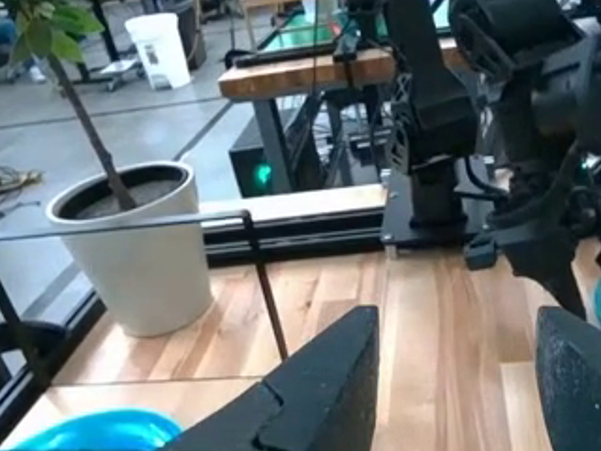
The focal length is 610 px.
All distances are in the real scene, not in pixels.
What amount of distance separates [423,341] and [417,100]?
22.9cm

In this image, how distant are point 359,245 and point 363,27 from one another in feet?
4.111

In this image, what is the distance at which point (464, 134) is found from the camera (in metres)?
0.595

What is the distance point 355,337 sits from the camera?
89 millimetres

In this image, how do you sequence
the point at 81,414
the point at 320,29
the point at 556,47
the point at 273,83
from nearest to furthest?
the point at 556,47 → the point at 81,414 → the point at 273,83 → the point at 320,29

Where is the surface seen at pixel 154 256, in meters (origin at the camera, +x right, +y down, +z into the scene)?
(-0.128, 0.028, 0.583)

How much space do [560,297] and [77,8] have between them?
432 millimetres

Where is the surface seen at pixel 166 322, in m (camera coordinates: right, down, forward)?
(-0.127, 0.094, 0.622)

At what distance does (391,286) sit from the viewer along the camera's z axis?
0.607 meters

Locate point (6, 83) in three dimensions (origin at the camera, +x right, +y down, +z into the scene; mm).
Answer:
(-2698, -1327, 6246)

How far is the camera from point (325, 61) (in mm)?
1703

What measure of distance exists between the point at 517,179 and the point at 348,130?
237.4 centimetres

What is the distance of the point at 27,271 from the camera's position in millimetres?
2981

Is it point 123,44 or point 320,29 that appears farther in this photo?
point 123,44

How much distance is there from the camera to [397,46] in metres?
0.579

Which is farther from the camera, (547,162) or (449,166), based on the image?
(449,166)

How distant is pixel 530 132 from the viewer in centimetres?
42.4

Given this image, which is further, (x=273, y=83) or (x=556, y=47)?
(x=273, y=83)

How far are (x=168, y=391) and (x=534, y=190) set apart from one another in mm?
317

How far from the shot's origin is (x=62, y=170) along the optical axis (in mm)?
4041

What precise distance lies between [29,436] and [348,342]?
46.8 centimetres

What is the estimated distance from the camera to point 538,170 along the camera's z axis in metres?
0.431

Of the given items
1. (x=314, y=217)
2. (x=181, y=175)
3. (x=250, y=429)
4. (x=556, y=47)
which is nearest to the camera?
(x=250, y=429)
